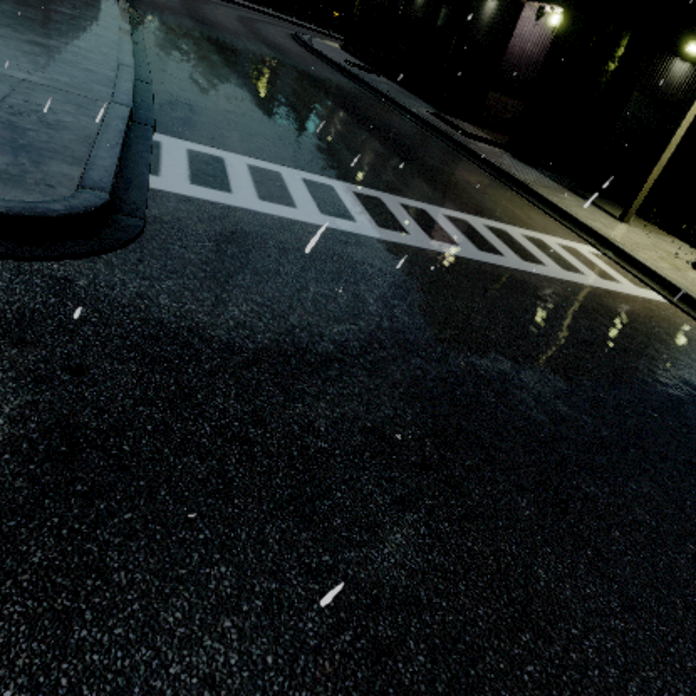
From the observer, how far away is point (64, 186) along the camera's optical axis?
20.1 feet

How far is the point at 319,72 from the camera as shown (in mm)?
27373

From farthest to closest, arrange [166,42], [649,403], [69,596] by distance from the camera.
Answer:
[166,42] > [649,403] > [69,596]

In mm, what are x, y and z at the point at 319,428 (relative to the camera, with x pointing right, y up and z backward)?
(-231, -673, -4383)

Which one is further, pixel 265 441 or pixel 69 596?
pixel 265 441

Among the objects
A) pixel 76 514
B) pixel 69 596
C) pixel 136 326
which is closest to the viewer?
pixel 69 596

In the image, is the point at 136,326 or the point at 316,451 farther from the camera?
the point at 136,326

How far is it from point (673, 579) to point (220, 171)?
8447 millimetres

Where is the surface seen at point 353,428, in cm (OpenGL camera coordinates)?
(5, -69, -452)

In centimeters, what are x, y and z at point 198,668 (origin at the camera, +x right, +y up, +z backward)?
(-73, -158, -256)

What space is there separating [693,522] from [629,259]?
981 centimetres

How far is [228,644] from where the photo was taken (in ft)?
8.85

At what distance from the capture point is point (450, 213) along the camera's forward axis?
11.9m

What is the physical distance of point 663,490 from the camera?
204 inches

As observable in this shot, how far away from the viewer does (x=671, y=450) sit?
5.96 m

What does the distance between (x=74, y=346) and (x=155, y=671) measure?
107 inches

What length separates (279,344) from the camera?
208 inches

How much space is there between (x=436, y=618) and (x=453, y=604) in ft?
0.58

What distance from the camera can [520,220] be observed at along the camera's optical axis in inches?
537

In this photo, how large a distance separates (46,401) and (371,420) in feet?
8.20

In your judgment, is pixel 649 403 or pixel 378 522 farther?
pixel 649 403

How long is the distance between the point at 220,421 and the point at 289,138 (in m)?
10.5

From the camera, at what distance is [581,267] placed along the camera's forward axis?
38.3 feet
